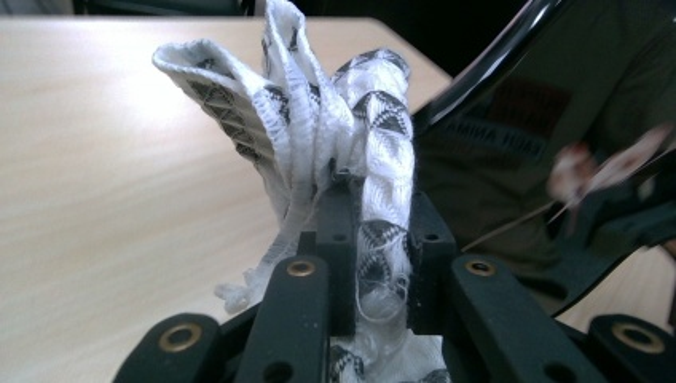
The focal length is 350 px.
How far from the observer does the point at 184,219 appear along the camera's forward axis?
0.817 feet

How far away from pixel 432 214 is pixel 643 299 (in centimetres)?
42.9

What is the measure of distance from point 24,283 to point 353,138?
0.706 feet

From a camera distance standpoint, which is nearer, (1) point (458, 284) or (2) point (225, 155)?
(1) point (458, 284)

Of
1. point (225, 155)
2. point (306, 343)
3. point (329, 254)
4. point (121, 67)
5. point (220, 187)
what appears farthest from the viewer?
point (121, 67)

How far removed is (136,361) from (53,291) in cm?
19.5

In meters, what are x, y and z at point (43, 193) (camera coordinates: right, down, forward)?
(-0.194, 0.001, 0.226)

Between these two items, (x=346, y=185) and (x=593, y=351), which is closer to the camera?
(x=593, y=351)

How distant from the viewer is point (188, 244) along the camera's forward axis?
0.238 m

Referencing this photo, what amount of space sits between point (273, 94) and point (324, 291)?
56 millimetres

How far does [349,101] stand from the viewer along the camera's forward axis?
0.299 feet

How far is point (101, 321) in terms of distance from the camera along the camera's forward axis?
191 mm

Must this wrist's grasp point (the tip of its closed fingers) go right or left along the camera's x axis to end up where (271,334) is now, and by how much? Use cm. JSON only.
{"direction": "left", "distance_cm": 2.0}

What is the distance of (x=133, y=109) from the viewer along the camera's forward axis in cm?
30.1

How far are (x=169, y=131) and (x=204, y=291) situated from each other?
0.497 feet

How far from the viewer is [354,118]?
3.51 inches

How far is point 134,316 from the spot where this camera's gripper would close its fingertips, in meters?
0.166

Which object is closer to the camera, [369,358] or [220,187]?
[369,358]

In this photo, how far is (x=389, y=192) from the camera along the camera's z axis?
0.276 ft

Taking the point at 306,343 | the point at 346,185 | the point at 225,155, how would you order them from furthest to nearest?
the point at 225,155 → the point at 346,185 → the point at 306,343

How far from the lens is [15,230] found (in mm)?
206

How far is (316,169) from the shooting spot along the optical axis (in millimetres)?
95

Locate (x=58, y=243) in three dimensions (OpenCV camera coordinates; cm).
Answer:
(-17.1, 3.2, 21.0)

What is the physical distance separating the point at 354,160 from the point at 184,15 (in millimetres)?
1021

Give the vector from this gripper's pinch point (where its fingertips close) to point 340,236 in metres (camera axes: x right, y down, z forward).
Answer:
(-0.009, 0.003, -0.036)

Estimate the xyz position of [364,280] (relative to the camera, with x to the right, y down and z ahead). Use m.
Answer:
(0.006, 0.021, 0.082)

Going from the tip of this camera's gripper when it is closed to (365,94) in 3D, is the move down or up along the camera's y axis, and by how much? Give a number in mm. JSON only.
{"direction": "up", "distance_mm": 33}
